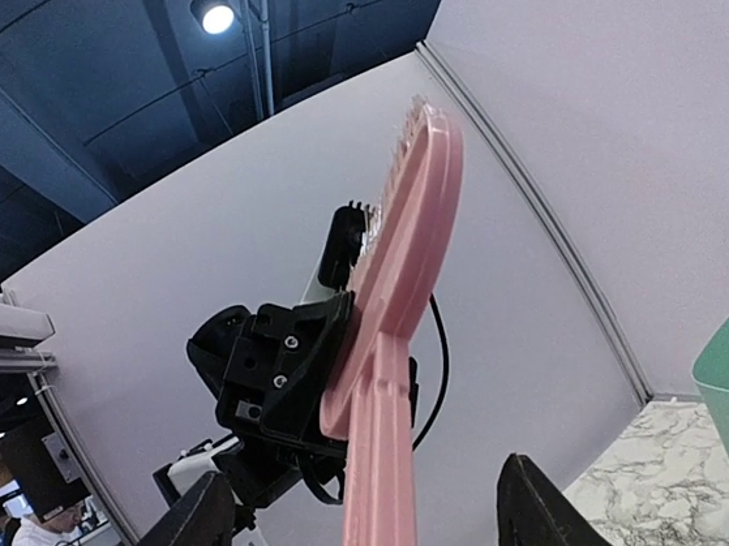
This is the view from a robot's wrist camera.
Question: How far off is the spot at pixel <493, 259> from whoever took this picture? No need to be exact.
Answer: 0.87 meters

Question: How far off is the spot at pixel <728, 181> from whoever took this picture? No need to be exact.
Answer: 0.48 meters

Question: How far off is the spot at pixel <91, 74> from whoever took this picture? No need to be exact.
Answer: 2.36 meters

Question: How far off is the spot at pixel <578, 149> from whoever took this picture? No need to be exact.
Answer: 0.73 meters

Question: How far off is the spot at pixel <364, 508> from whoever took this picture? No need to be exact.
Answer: 0.08 meters

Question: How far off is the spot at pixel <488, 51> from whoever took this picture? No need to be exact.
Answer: 0.79 meters

